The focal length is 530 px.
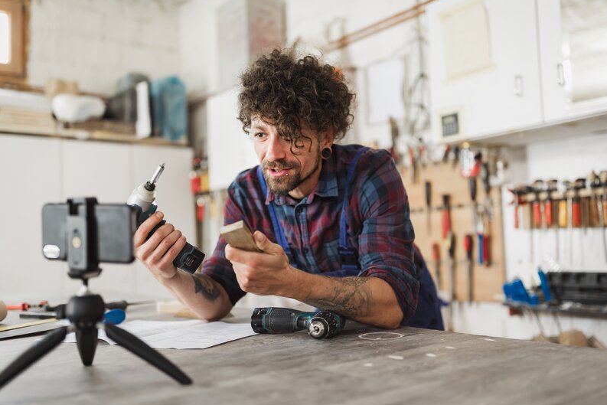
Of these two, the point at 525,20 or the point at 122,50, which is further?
the point at 122,50

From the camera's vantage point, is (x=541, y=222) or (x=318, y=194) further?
(x=541, y=222)

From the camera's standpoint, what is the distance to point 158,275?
1.38 m

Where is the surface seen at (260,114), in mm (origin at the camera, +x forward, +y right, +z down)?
(1521, -123, -252)

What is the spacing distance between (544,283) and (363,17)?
1939mm

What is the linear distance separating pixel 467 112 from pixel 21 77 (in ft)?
11.2

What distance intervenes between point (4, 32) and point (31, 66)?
0.95 ft

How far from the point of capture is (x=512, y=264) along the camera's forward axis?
261cm

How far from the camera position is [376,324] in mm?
1270

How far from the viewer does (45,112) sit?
3.77 meters

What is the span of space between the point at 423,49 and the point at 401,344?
2.30m

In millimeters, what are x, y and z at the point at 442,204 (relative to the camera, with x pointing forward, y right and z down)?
(2864, 750, 13)

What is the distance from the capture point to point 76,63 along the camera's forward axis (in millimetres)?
4386

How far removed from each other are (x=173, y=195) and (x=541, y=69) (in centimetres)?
312

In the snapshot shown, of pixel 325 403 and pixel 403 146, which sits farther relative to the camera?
pixel 403 146

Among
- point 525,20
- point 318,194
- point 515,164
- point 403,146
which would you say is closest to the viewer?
point 318,194

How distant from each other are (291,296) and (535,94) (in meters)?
1.49

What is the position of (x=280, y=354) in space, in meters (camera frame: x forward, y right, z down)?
(1.01, -0.04, 0.29)

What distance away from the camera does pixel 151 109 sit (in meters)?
4.30

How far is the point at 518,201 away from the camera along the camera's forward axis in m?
2.49

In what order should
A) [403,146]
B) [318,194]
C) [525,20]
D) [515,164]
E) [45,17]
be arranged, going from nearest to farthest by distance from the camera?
[318,194] → [525,20] → [515,164] → [403,146] → [45,17]

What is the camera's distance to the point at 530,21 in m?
2.14

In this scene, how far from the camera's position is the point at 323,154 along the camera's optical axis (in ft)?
5.37
